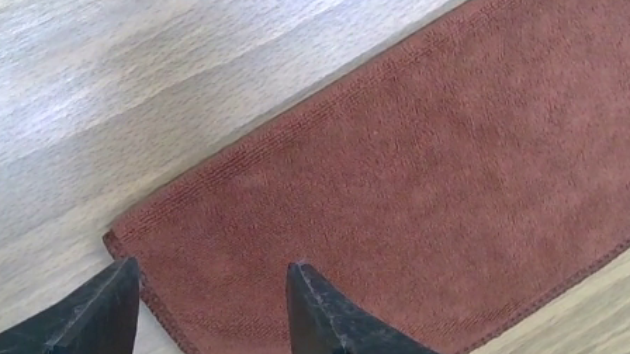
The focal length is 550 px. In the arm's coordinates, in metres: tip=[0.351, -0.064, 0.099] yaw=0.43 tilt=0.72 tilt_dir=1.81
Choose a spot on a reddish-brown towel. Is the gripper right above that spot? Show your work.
Reddish-brown towel: at (471, 172)
Going straight down, the gripper lands at: (186, 214)
Error right in the picture ~ 0.130 m
Error up in the picture ~ 0.015 m
Picture right, in the arm's axes = (cos(yaw), sin(yaw)) = (cos(0.43), sin(0.43)) = (0.909, 0.417)
Picture up, in the arm's axes = (-sin(yaw), cos(yaw)) = (-0.417, 0.909)
Move = error right * picture right + error up * picture up = 0.130 * (0.909, 0.417) + 0.015 * (-0.417, 0.909) = (0.112, 0.068) m
Target = tip + move = (0.351, -0.064) + (0.112, 0.068) = (0.463, 0.004) m
Distance to move = sqrt(0.112**2 + 0.068**2) = 0.131 m
Lined up (within 0.02 m)? 0.131 >= 0.02, so no
